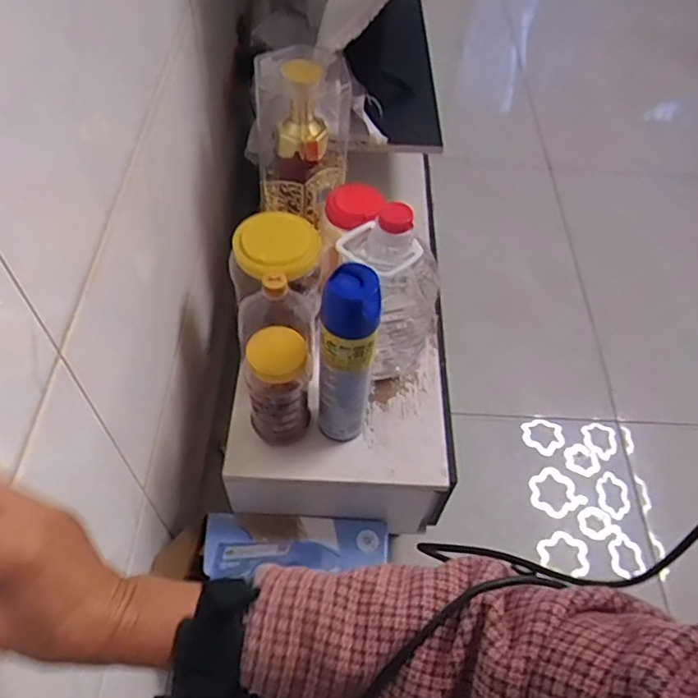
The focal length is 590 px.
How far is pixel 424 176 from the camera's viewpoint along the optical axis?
1170 mm

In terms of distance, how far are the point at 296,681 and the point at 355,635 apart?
0.041 metres

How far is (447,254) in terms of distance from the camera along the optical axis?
128.3cm

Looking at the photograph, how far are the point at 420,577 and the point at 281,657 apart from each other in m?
0.090

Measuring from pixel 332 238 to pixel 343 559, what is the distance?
469mm

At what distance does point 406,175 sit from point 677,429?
0.735 metres

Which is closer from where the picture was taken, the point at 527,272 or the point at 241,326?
the point at 241,326

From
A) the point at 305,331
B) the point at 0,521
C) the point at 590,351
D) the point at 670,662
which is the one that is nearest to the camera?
the point at 670,662

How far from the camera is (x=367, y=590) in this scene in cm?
34.2

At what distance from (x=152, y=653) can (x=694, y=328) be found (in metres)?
1.337

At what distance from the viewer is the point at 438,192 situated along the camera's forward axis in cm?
140.4

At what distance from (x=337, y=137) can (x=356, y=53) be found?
0.186m

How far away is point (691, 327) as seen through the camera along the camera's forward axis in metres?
1.311

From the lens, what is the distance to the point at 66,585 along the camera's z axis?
0.301 meters

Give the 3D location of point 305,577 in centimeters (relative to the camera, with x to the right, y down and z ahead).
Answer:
(-2.5, 13.3, 34.3)

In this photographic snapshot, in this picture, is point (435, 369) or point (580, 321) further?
point (580, 321)

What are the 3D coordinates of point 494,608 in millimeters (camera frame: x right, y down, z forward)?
(78, 138, 314)

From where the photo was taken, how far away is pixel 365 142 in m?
1.029

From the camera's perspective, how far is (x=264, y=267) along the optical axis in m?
0.776

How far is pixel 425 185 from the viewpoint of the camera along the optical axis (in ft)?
3.859

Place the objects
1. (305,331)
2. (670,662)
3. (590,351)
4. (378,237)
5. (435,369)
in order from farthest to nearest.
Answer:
(590,351) > (435,369) > (305,331) > (378,237) > (670,662)

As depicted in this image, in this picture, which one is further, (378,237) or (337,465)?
(337,465)

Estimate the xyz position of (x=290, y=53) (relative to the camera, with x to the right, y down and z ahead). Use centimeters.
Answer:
(-8.7, -43.5, 87.1)
